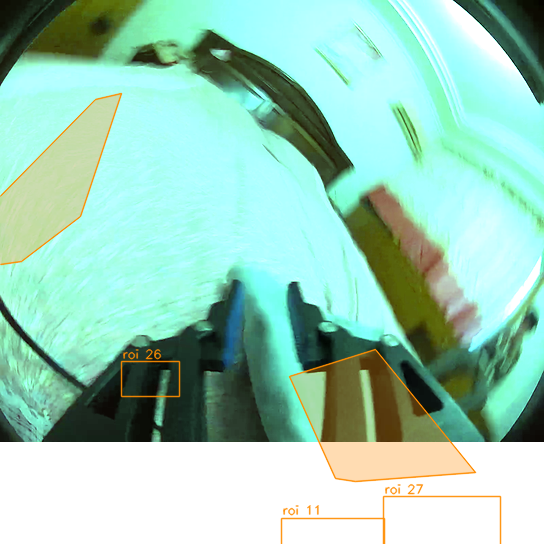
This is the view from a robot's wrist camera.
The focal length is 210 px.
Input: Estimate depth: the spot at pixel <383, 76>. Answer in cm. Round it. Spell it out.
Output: One hundred sixty-eight centimetres
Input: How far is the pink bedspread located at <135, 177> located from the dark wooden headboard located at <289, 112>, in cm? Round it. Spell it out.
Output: One hundred ninety-three centimetres
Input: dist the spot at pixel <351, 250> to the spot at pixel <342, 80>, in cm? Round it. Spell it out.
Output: One hundred eighty-three centimetres
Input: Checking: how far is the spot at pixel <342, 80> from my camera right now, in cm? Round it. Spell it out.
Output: One hundred seventy-one centimetres
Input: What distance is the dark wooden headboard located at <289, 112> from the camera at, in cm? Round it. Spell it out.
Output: One hundred eighty centimetres
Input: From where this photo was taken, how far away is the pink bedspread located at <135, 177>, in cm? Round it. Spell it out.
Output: Twenty-four centimetres
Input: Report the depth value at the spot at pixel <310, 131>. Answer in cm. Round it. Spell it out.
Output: One hundred ninety-six centimetres
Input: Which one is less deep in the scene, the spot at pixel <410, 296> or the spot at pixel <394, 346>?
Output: The spot at pixel <394, 346>
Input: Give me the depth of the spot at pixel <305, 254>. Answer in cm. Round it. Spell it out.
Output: Fifty-two centimetres
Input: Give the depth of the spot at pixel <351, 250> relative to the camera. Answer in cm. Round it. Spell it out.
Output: One hundred ten centimetres
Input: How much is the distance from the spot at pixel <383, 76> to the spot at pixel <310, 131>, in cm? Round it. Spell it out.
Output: One hundred twenty-two centimetres
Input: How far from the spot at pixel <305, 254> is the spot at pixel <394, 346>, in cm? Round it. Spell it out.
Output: Forty-five centimetres
